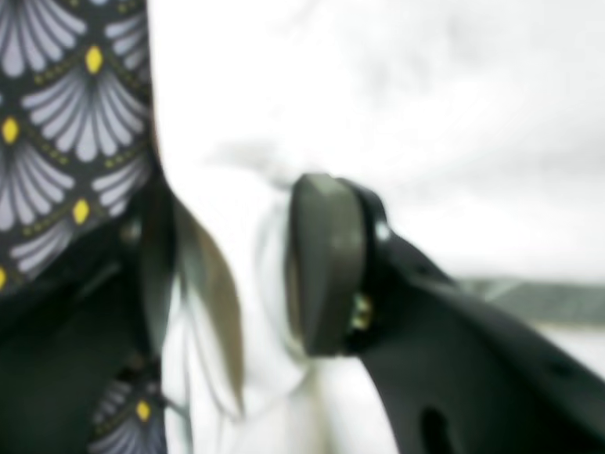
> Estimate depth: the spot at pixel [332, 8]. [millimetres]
about 113 millimetres
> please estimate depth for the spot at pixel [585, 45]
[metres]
about 0.133 metres
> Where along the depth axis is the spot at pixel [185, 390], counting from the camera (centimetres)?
about 11.0 centimetres
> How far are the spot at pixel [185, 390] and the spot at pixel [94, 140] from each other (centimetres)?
about 7.0 centimetres
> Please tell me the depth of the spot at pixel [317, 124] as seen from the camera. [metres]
about 0.116 metres
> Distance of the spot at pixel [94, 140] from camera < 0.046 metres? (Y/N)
N
